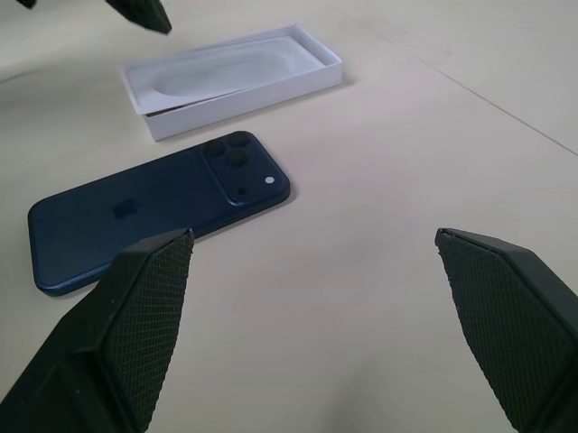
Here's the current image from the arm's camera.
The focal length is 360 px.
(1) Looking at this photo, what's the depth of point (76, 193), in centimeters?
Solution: 22.6 centimeters
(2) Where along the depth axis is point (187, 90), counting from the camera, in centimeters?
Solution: 31.6 centimeters
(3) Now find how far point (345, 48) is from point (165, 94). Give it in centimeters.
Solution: 17.9 centimeters
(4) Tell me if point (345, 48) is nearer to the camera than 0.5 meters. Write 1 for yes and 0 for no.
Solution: 1
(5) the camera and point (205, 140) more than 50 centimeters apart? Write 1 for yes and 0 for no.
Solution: 0
